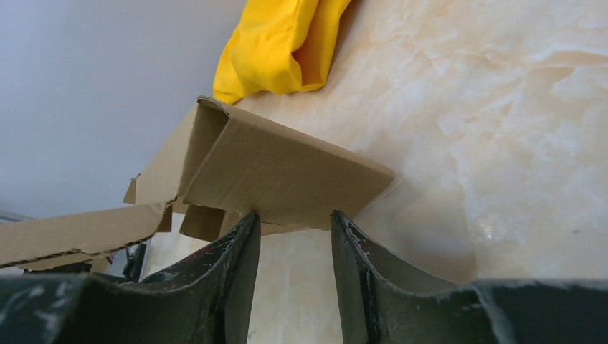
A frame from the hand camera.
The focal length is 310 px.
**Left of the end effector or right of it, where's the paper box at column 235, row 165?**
left

